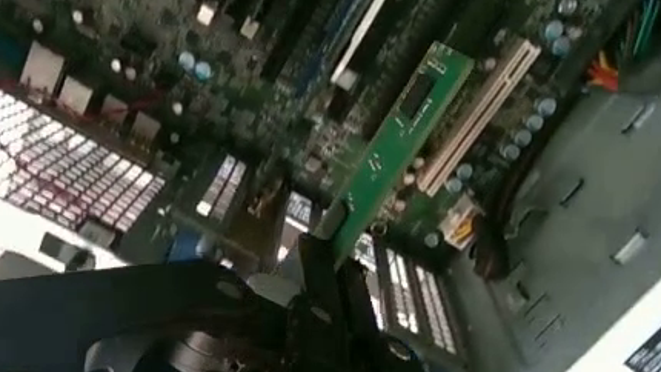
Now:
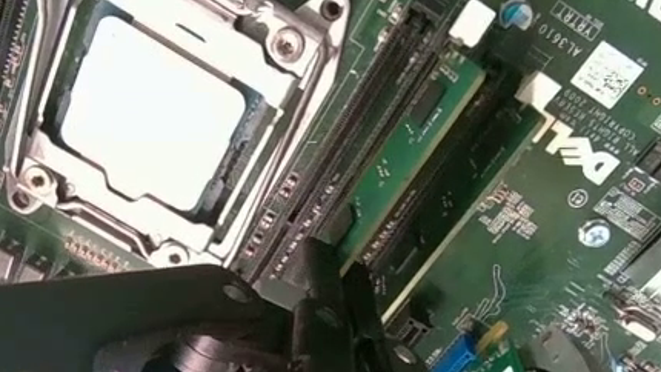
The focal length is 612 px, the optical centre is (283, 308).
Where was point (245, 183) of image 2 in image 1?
out of view
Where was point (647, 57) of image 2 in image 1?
out of view
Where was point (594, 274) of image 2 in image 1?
out of view
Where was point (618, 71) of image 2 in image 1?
out of view
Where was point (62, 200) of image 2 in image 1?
out of view
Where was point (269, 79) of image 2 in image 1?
out of view
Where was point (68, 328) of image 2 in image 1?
on the gripper
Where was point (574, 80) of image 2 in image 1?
out of view
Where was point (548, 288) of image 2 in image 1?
out of view
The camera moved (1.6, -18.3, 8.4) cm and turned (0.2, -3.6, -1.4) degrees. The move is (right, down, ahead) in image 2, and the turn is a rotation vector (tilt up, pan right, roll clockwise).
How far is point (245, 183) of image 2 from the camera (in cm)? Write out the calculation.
Same point in image 1: out of view, so can't triangulate
Depth ≈ 17.3 cm
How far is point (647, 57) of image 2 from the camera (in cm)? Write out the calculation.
Same point in image 1: out of view, so can't triangulate
Depth ≈ 14.6 cm
